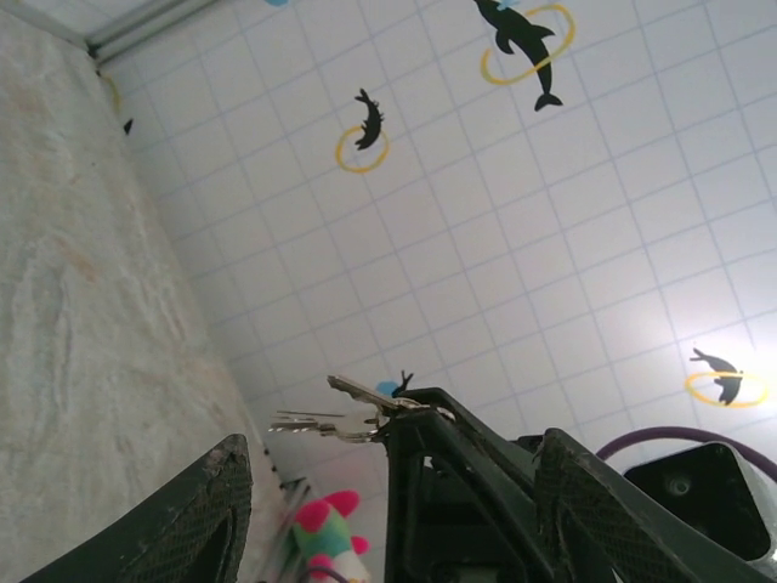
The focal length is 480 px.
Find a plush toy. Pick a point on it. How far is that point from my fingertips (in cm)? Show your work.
Where the fingertips would meet: pixel (393, 457), depth: about 9.6 cm
Plush toy: pixel (328, 545), depth: about 65.5 cm
Ahead = object depth - fingertip depth = 65.5 - 9.6 = 55.9 cm
Right of the fingertips: about -8.3 cm
Down from the fingertips: about 31.6 cm
Straight-line distance = sqrt(ahead^2 + right^2 + down^2) = sqrt(55.9^2 + (-8.3)^2 + 31.6^2) = 64.7 cm
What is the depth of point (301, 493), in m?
0.74
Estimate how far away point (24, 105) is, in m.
0.50
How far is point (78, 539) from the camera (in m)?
0.38
